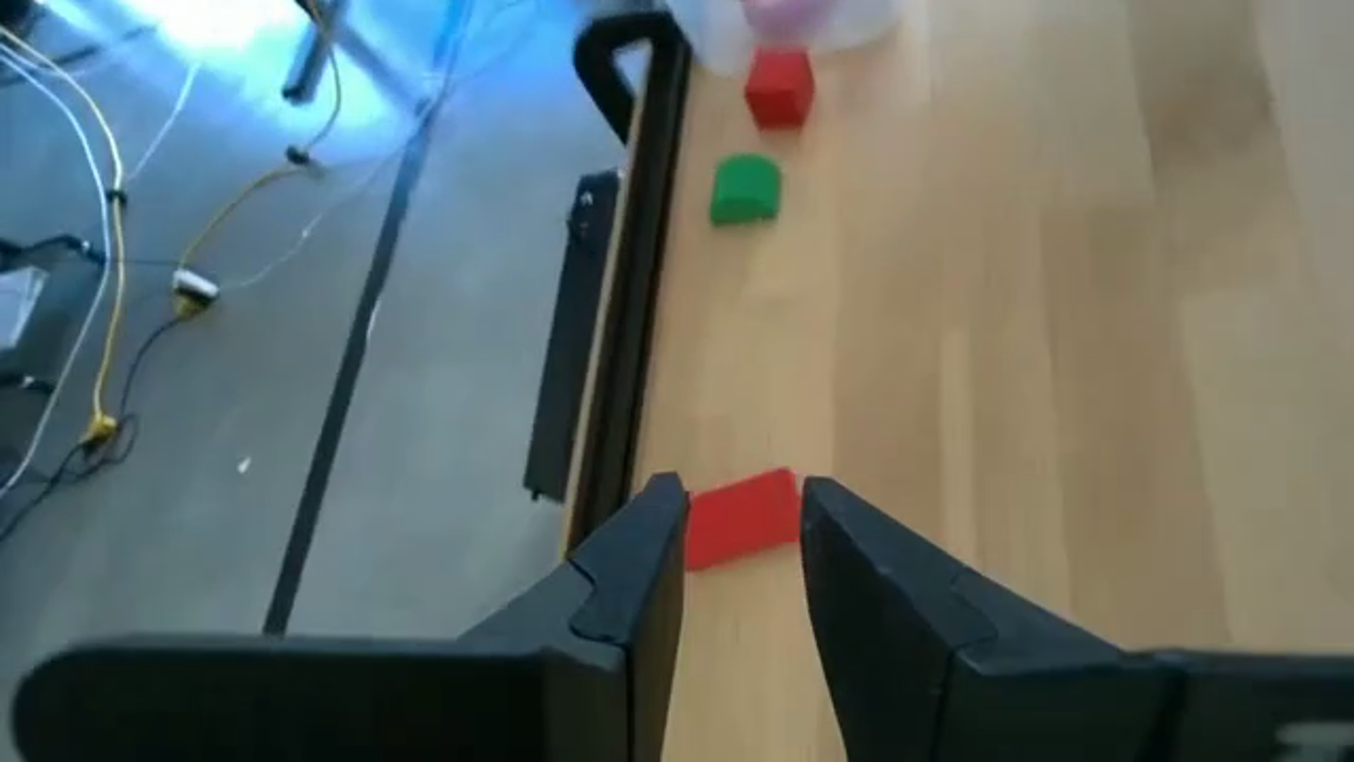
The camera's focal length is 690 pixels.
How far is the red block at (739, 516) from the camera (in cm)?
30.8
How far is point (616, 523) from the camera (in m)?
0.09
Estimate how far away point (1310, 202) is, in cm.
28.1
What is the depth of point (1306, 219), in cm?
27.9
